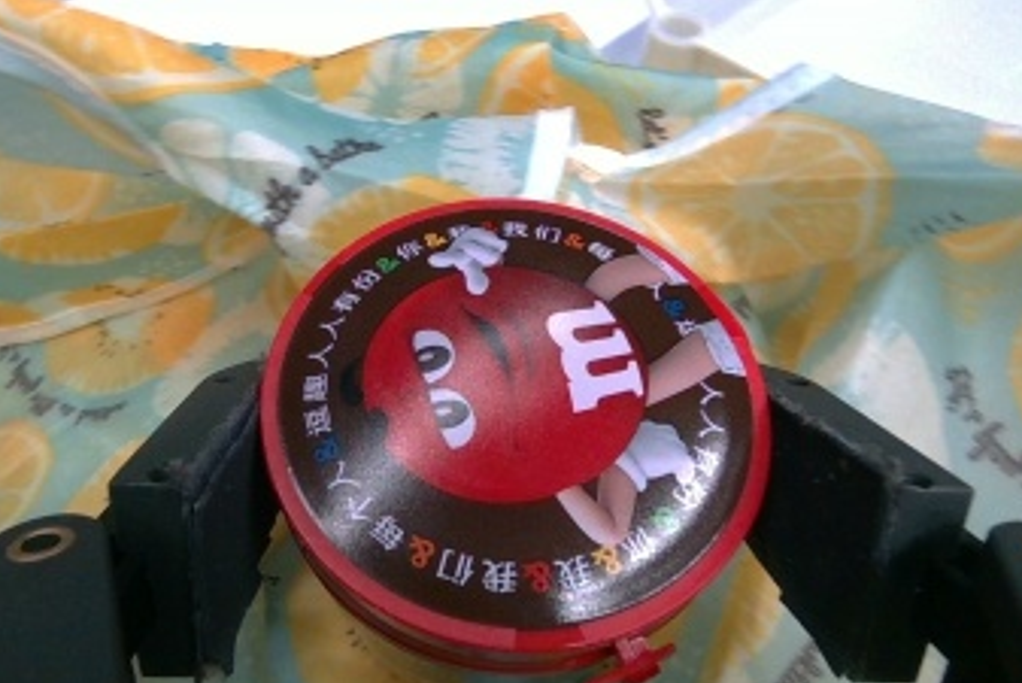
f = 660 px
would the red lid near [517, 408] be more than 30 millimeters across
yep

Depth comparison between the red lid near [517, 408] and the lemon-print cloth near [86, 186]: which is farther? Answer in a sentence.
Comparing the lemon-print cloth near [86, 186] and the red lid near [517, 408], the more distant object is the lemon-print cloth.

